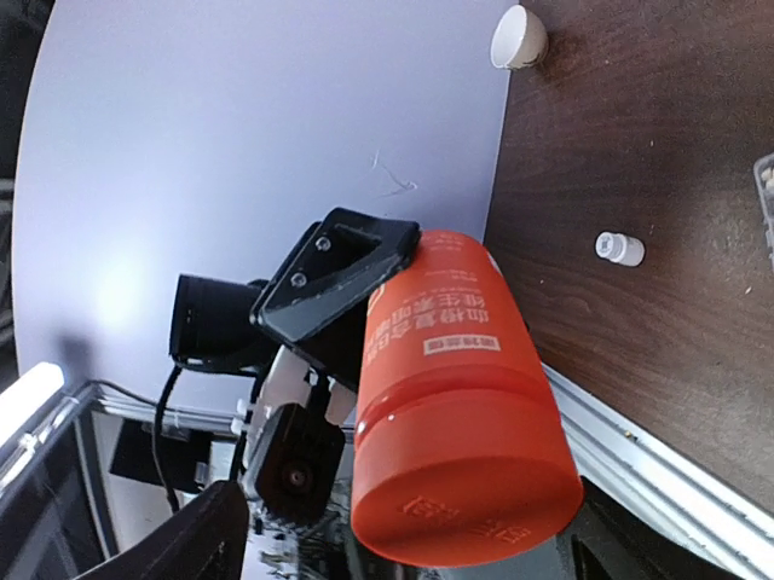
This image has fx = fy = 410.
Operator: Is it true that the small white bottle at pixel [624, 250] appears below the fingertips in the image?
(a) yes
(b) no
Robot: (b)
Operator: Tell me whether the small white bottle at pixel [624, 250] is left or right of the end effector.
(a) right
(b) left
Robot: (a)
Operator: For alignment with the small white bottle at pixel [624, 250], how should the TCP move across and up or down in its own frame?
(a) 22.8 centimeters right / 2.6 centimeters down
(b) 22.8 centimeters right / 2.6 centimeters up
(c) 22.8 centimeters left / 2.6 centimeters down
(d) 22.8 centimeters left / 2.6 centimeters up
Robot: (a)
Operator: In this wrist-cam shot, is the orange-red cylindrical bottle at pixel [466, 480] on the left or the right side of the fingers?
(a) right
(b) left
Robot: (a)
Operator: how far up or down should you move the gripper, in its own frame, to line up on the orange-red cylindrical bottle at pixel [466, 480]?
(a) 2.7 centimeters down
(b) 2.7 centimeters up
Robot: (b)
